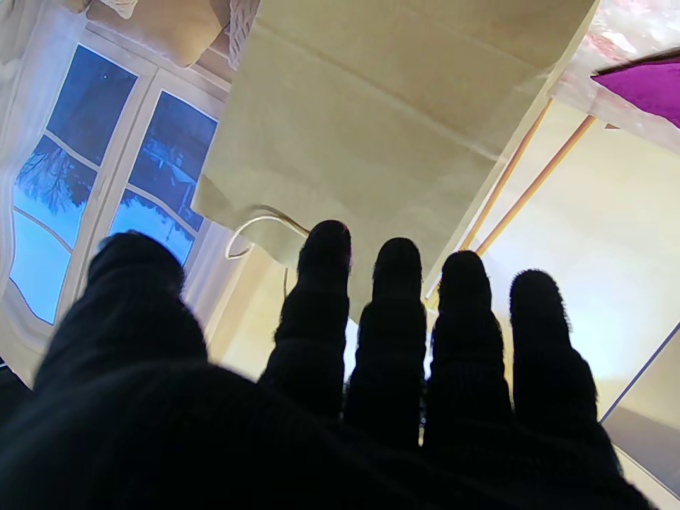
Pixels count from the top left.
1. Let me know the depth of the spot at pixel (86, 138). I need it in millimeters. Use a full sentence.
Looking through the camera, the spot at pixel (86, 138) is about 935 mm away.
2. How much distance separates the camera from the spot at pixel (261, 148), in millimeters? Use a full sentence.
Looking through the camera, the spot at pixel (261, 148) is about 301 mm away.
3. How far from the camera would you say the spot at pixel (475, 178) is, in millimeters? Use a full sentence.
The photo places the spot at pixel (475, 178) at a depth of 237 mm.
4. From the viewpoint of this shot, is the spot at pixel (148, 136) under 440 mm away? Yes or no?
no
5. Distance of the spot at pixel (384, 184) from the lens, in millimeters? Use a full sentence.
In this image, the depth of the spot at pixel (384, 184) is roughly 261 mm.
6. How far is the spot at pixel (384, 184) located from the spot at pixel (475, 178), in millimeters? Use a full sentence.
A straight line from the spot at pixel (384, 184) to the spot at pixel (475, 178) would be 60 mm long.
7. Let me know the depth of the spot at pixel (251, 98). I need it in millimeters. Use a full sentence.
The spot at pixel (251, 98) appears at a camera distance of 299 mm.
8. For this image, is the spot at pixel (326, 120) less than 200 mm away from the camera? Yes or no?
no
